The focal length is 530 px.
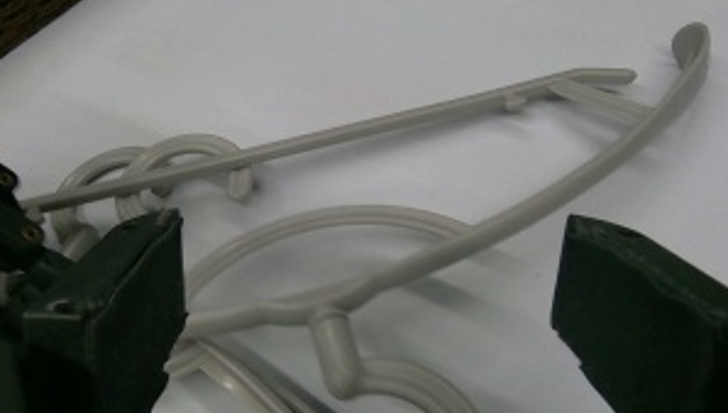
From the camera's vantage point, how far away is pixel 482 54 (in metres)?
0.308

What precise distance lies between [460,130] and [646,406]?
205 mm

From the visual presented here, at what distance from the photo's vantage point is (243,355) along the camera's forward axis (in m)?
0.212

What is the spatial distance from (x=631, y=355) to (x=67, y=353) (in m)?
0.080

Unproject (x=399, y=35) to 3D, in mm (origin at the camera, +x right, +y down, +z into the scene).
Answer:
(21, -105, 327)

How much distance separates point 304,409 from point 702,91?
0.243 meters

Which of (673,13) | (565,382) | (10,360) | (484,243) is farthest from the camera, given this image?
(673,13)

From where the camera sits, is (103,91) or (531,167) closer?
(531,167)

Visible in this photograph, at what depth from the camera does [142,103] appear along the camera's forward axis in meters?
0.314

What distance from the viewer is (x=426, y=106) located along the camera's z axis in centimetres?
27.8

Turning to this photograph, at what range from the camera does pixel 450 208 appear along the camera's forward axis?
0.246 m

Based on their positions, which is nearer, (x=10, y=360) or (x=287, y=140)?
(x=10, y=360)

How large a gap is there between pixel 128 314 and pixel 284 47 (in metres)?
0.286

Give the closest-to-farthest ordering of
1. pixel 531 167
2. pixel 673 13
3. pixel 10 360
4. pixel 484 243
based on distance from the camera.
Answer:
1. pixel 10 360
2. pixel 484 243
3. pixel 531 167
4. pixel 673 13

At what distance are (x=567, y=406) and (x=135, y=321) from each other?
6.53 inches

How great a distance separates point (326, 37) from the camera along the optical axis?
0.333 meters

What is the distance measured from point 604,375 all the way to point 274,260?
0.548ft

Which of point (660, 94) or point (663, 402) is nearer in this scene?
point (663, 402)

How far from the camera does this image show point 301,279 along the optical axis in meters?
0.231

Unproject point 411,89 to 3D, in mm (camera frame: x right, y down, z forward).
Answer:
(26, -65, 297)

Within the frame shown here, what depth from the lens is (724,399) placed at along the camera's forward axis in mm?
71

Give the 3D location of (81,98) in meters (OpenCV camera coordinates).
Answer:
(-0.180, -0.069, 0.323)

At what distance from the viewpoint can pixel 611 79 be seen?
276 millimetres
